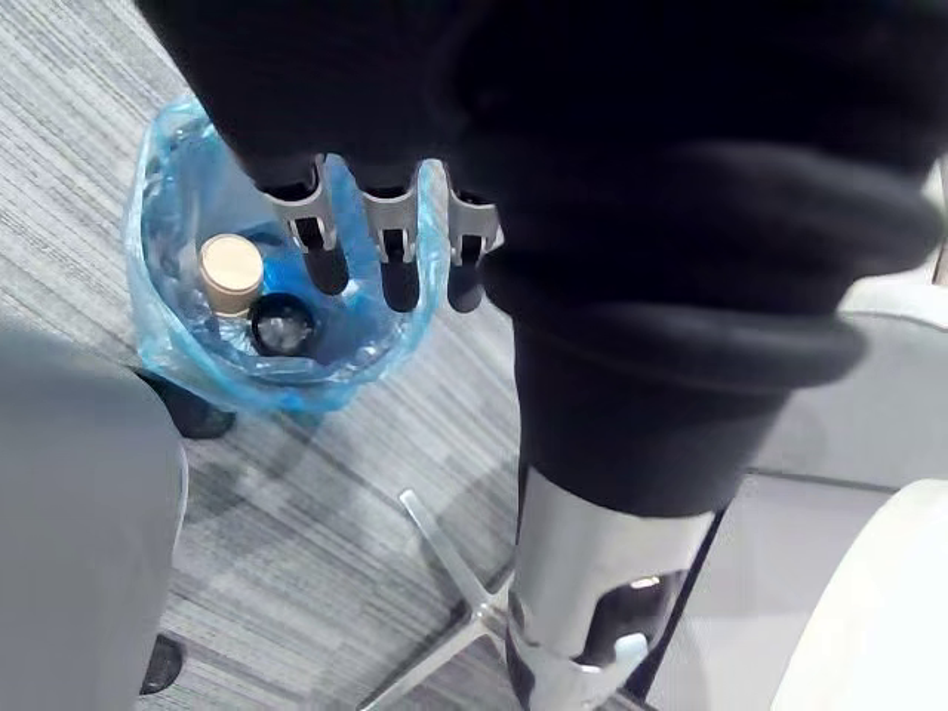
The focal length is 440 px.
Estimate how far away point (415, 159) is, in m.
0.084
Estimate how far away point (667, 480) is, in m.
0.068
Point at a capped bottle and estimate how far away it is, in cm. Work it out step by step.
Position in the image: (234, 270)
Edge pixels: (230, 234), (230, 316)
Size in pixels = 316 - 234 = 82 px
Real size ~ 8.6 cm
Depth = focal length * real size / size in pixels = 440 * 8.6 / 82 = 46.1 cm
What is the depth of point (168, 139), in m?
0.298
